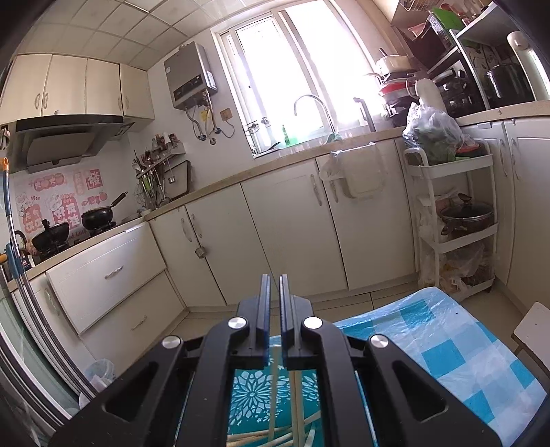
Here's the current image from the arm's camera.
The surface at (180,211) or the surface at (367,158): which one is nearer the camera?
The surface at (367,158).

What's the distance to the surface at (358,203) from the camera position? Use cm.
86.4 centimeters.

Need depth of the surface at (242,259) from the camera. Use cm.
110.8 centimeters.

Depth check: is the surface at (422,297) in front of the surface at (306,323) from the camera's point of view? True or false?
False.

